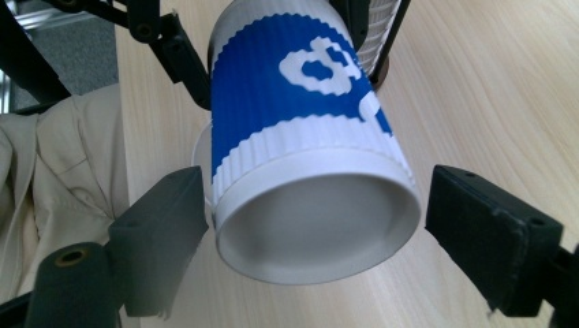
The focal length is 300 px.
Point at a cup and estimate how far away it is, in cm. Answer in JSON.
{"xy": [316, 208], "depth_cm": 9.7}
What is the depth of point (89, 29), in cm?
119.2
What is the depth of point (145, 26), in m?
0.106
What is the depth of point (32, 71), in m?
0.462
